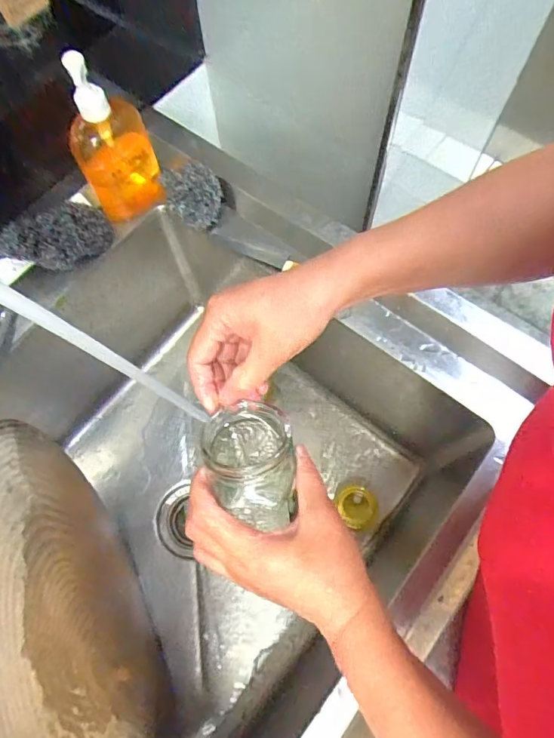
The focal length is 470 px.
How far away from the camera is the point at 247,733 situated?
0.64m

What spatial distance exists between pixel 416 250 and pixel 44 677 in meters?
0.45

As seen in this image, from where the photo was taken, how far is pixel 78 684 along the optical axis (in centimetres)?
43.2

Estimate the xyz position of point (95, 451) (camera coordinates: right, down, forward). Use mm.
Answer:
(-302, 138, 776)

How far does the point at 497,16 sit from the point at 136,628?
3.207ft

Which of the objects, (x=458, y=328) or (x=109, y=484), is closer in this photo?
(x=458, y=328)

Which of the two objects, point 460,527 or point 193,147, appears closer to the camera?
point 460,527

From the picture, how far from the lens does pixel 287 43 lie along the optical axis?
2.011 feet

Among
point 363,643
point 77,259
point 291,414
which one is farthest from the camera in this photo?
point 291,414

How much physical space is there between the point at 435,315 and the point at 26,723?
0.51 metres

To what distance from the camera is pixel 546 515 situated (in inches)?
7.32

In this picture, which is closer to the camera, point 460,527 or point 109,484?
point 460,527

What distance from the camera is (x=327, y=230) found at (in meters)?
0.56

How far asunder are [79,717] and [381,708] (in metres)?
0.30

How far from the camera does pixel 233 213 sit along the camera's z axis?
59.6 cm

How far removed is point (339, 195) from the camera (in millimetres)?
946

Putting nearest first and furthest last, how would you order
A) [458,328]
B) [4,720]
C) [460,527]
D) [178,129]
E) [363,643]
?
[363,643] < [4,720] < [460,527] < [458,328] < [178,129]

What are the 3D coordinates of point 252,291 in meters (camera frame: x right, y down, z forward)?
(-0.017, -0.052, 0.314)

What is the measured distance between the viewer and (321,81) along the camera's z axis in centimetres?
68.0

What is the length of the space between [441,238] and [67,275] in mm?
456

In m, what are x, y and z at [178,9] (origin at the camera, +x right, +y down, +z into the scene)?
(-0.130, -0.473, 0.613)

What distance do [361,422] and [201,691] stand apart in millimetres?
453

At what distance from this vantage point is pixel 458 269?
1.046 ft
